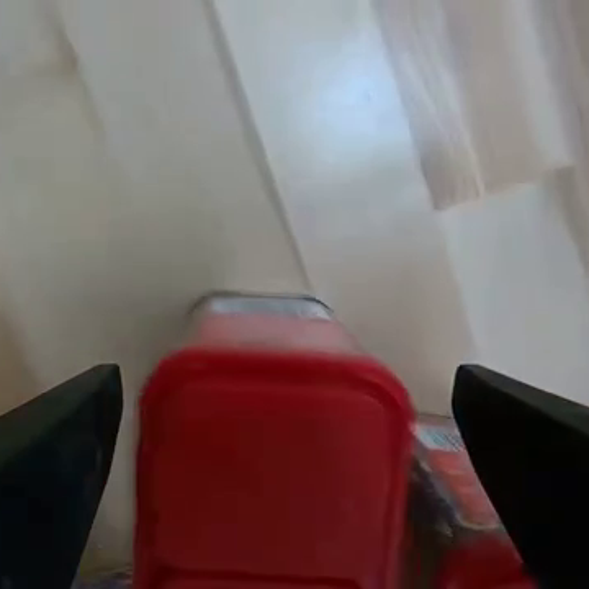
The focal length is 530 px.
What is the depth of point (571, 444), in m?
0.075
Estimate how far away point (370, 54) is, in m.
0.158
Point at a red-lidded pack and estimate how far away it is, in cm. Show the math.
Pixel: (275, 409)
Edges: (140, 440), (410, 447)
Apparent size = sqrt((410 - 140)^2 + (447 - 440)^2) = 270 px
True size: about 4.7 cm
Distance from the camera = focal length * true size / apparent size = 530 * 4.7 / 270 = 9.2 cm
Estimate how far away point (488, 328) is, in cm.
17.2
